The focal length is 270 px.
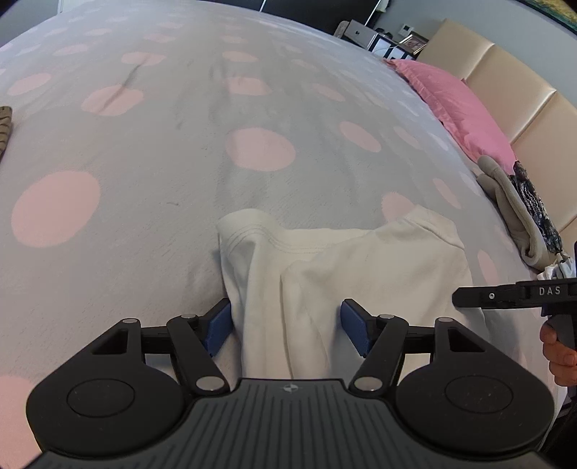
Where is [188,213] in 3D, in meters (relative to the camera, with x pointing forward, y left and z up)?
(0.173, 0.069, 0.019)

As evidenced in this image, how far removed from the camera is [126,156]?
178 millimetres

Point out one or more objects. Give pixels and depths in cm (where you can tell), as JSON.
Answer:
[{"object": "padded headboard", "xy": [523, 83]}, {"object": "pink pillow", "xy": [458, 105], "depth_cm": 78.4}, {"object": "cream-white garment", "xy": [343, 263], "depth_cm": 17.6}]

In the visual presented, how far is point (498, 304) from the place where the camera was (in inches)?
7.48

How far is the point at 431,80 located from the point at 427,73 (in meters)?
0.074

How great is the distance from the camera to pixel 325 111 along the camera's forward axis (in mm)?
370

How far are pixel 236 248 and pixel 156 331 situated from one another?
7.0 cm

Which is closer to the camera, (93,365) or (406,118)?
(93,365)

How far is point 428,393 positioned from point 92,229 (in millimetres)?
186

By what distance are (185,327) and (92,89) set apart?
0.307m

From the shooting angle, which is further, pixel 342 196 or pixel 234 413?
pixel 342 196

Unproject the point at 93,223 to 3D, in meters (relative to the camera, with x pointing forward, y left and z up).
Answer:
(0.139, 0.127, 0.012)

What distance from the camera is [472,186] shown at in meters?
0.495

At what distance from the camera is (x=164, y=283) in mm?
141

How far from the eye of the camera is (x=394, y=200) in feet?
0.959

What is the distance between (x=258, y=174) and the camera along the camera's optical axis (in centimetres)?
22.3

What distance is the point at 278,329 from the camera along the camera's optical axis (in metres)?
0.136
